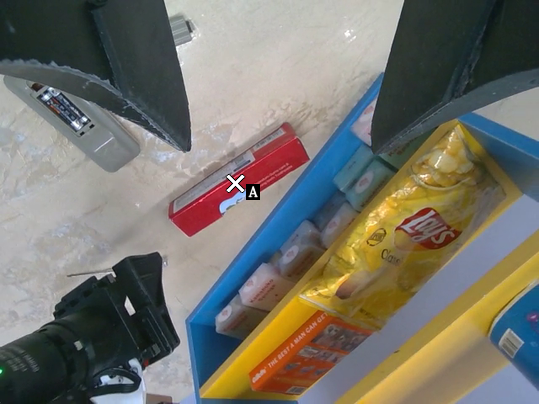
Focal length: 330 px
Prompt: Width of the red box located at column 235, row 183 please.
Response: Somewhere near 5.0 centimeters.

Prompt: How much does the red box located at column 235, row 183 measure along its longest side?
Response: That's around 18.3 centimeters.

